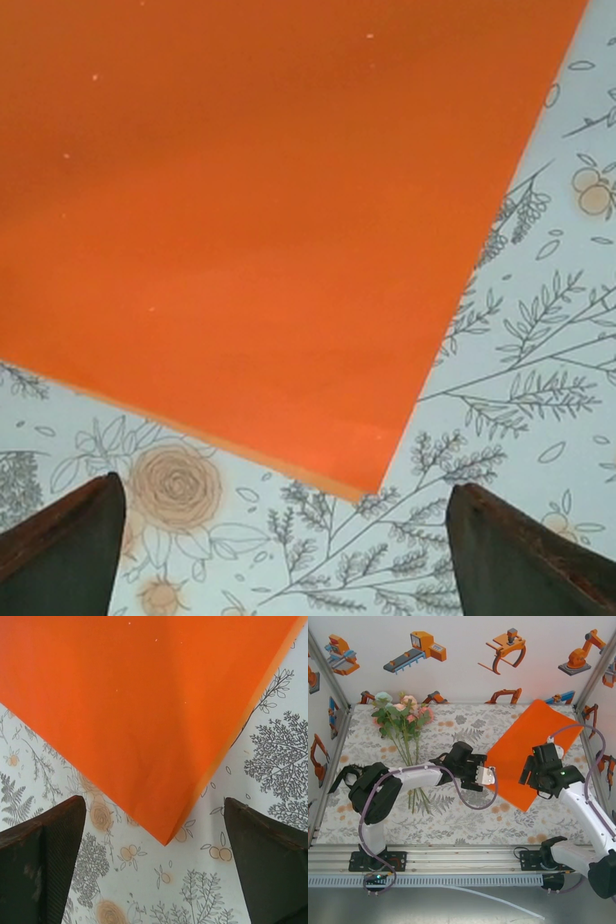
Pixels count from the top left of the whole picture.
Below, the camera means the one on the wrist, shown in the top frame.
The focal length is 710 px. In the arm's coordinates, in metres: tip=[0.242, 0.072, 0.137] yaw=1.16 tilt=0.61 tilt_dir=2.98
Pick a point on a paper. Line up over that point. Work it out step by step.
Paper: pixel (146, 192)
Where the gripper would land: (342, 364)
Offset right in the picture ≈ -0.074 m
Offset up in the picture ≈ 0.063 m
Picture right, in the arm's axes = (cos(yaw), sin(yaw)) = (cos(1.16), sin(1.16)) = (0.399, 0.917)
Picture up, in the arm's axes = (-sin(yaw), cos(yaw)) = (-0.917, 0.399)
Move = offset right * picture right + offset up * picture up = -0.074 * (0.399, 0.917) + 0.063 * (-0.917, 0.399) = (-0.087, -0.043) m
Goal = tip + move = (0.242, 0.072) + (-0.087, -0.043) = (0.155, 0.029) m
Length of the move = sqrt((-0.087)^2 + (-0.043)^2) = 0.097 m
Lined up before moving (within 0.02 m)? 0.097 >= 0.02, so no
